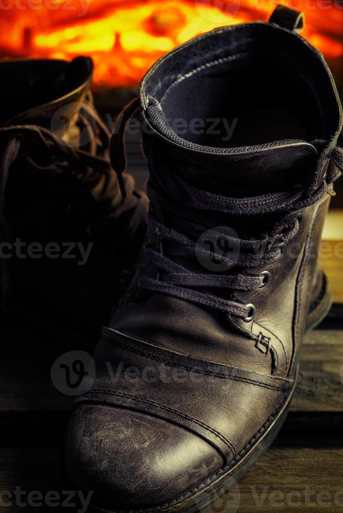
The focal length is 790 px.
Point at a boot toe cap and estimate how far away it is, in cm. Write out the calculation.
Pixel: (134, 457)
Endpoints: (66, 446), (217, 470)
Size in pixels = sqrt((217 - 66)^2 + (470 - 446)^2) = 153 px
True size ≈ 8.3 cm
Depth = focal length * true size / size in pixels = 790 * 8.3 / 153 = 42.9 cm
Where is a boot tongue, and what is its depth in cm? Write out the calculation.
Pixel: (236, 163)
Endpoints: (164, 148), (312, 172)
Size in pixels = sqrt((312 - 164)^2 + (172 - 148)^2) = 150 px
True size ≈ 8.4 cm
Depth = focal length * true size / size in pixels = 790 * 8.4 / 150 = 44.2 cm
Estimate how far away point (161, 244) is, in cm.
48.4
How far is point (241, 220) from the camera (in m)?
0.463
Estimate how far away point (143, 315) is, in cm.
47.6
